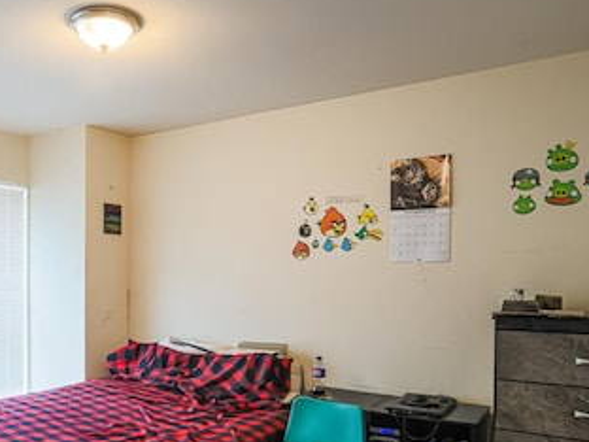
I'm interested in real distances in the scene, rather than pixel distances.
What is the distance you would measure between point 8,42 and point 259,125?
1762mm

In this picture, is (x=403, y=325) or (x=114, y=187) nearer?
(x=403, y=325)

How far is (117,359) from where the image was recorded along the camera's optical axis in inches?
151

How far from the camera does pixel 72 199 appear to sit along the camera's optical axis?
3939mm

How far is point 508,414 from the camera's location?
8.46ft

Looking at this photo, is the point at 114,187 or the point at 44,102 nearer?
the point at 44,102

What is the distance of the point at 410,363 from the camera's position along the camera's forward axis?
10.7ft

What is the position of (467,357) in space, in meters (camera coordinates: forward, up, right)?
(3.13, -0.73, 0.87)

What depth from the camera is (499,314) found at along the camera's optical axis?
8.65 ft

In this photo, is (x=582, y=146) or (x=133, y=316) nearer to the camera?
(x=582, y=146)

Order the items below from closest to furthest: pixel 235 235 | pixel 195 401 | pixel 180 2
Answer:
1. pixel 180 2
2. pixel 195 401
3. pixel 235 235

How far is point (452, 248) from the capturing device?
3.24 meters

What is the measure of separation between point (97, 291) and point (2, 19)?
7.14 feet

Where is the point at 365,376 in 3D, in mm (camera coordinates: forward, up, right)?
(3358, -918, 392)

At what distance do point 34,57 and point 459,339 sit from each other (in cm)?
261

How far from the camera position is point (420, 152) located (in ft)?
11.0

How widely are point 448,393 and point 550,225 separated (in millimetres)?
975

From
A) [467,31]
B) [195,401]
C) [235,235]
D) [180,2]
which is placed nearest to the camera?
[180,2]

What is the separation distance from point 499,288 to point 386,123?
1087 mm

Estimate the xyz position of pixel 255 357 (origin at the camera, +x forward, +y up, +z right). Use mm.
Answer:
(3467, -860, -250)

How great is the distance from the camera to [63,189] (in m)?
3.99

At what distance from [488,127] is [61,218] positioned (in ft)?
9.27

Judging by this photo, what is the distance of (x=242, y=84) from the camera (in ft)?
10.7
